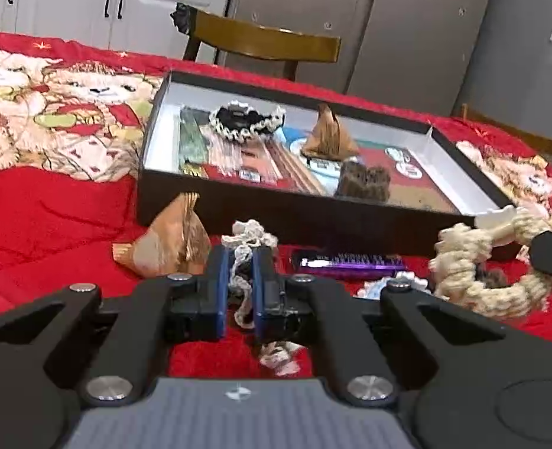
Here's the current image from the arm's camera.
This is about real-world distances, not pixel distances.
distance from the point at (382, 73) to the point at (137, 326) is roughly 159.7 centimeters
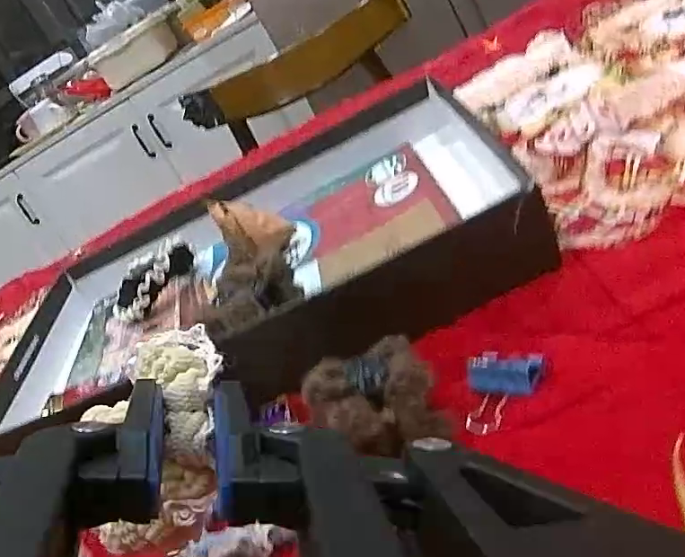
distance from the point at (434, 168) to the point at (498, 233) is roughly 14.4 centimeters
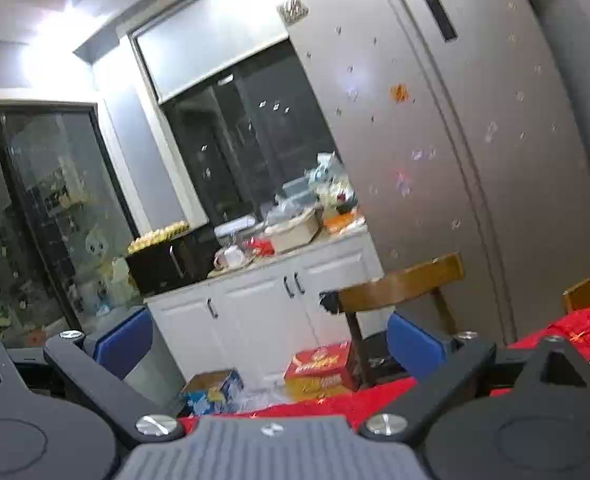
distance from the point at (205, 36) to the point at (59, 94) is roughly 99.0 centimeters
